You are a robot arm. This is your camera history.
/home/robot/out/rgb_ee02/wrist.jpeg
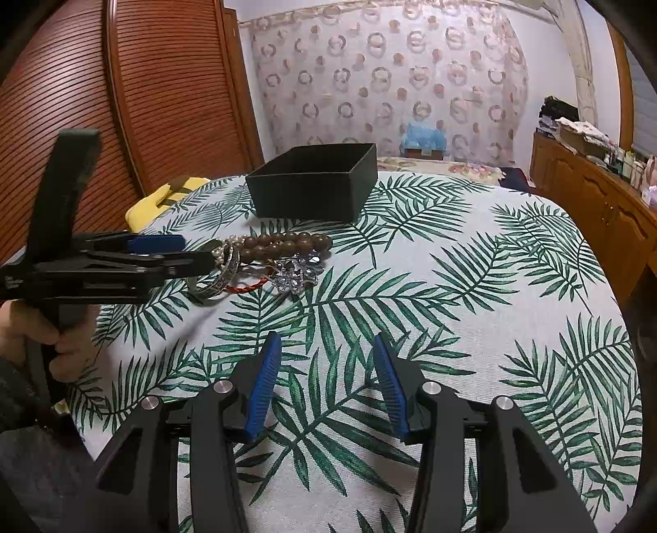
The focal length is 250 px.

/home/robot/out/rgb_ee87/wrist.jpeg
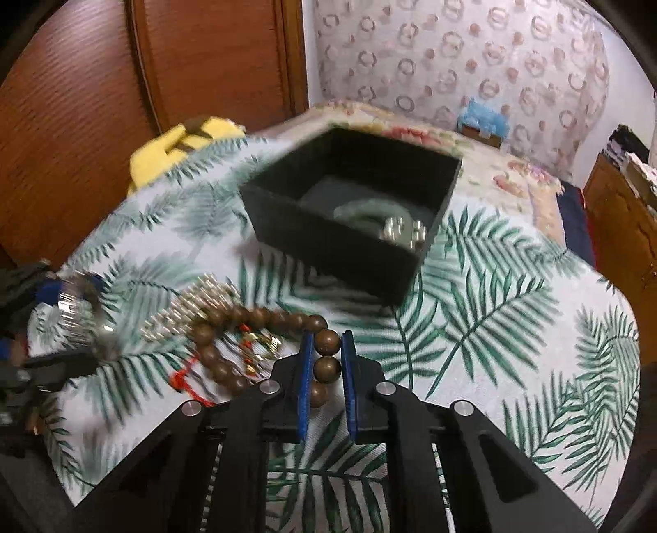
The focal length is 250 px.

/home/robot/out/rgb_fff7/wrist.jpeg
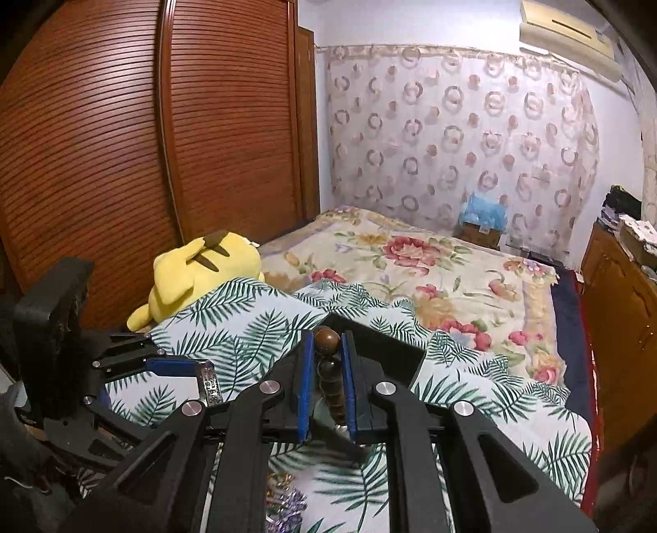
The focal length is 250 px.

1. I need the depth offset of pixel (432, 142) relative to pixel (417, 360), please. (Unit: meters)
1.363
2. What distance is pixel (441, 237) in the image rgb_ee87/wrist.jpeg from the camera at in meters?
0.195
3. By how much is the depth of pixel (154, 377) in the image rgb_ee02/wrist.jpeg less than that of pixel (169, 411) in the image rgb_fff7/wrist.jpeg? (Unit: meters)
0.095
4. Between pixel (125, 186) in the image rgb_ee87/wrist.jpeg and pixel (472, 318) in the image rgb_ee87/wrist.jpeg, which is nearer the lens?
pixel (472, 318) in the image rgb_ee87/wrist.jpeg
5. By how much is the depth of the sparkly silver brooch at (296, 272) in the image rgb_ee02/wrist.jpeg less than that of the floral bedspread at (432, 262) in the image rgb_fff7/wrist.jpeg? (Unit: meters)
0.850
